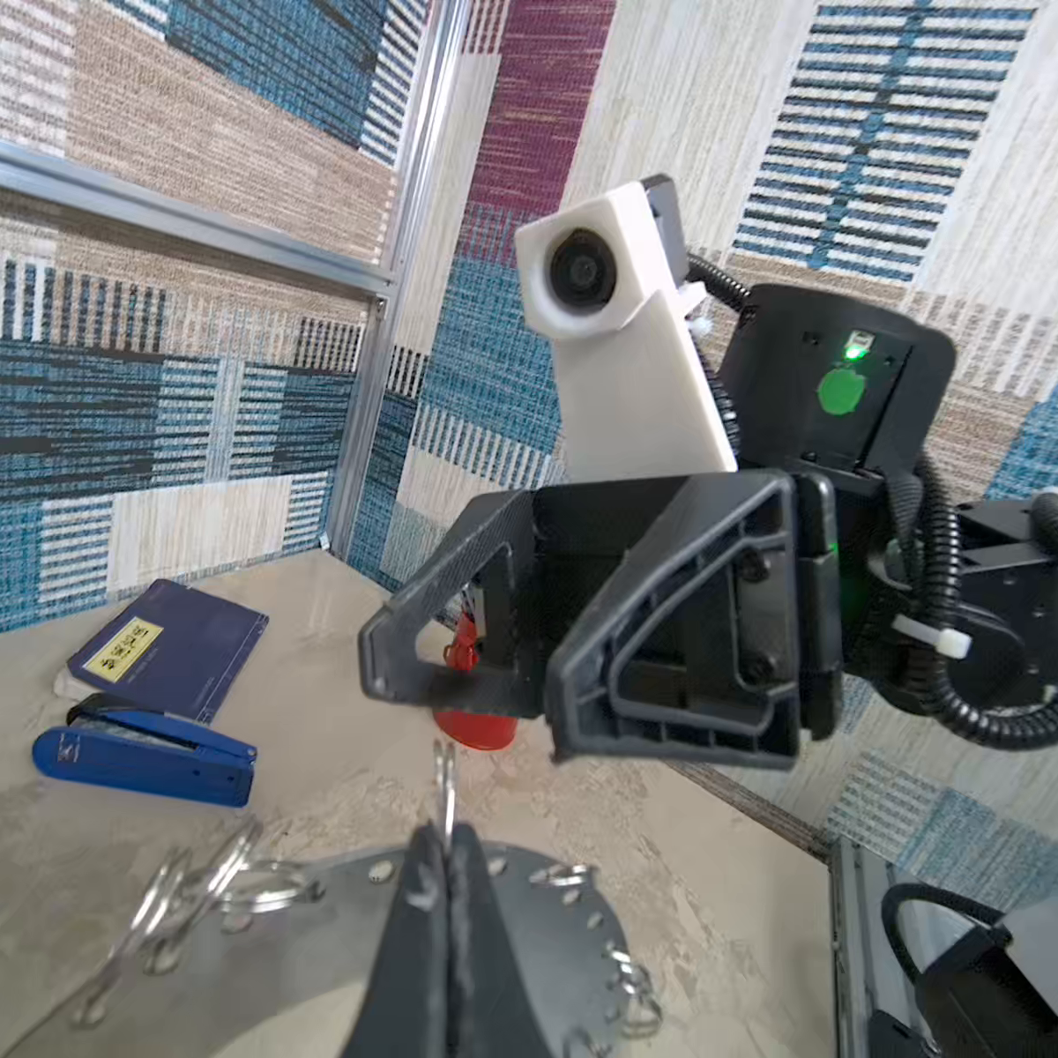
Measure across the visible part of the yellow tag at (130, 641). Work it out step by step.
True size ≈ 7.3 cm
Edge pixels: (97, 675), (150, 622)
Apparent size = √((150 - 97)² + (675 - 622)²) = 75 px
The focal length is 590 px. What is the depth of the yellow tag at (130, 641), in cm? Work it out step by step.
Depth = focal length × true size / apparent size = 590 × 7.3 / 75 = 57.4 cm
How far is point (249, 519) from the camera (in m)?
0.806
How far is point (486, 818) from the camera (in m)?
0.514
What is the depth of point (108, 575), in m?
0.663
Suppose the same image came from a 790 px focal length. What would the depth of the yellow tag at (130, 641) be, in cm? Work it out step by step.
Depth = focal length × true size / apparent size = 790 × 7.3 / 75 = 76.9 cm
